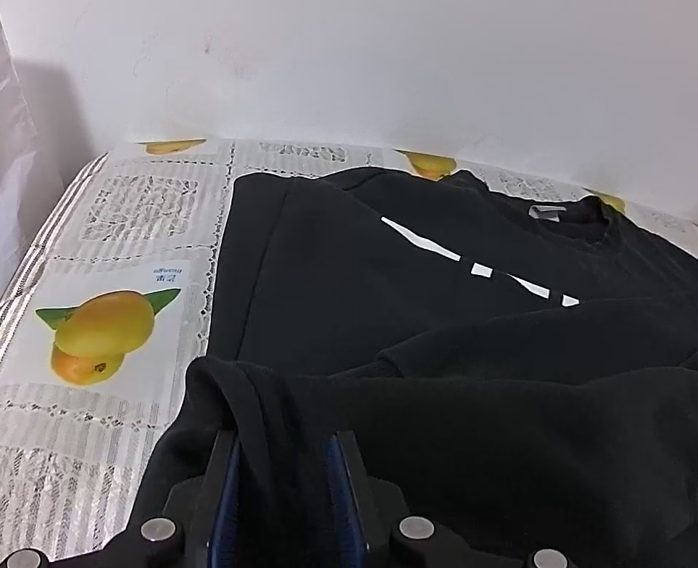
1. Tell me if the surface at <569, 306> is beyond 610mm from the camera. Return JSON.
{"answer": false}
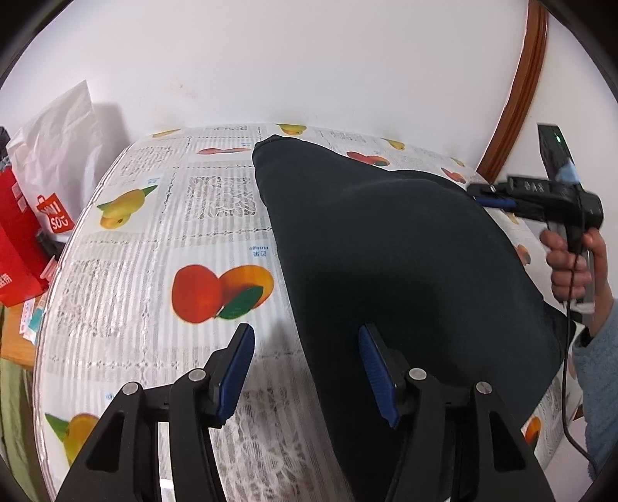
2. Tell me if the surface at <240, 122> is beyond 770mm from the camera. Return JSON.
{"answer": false}
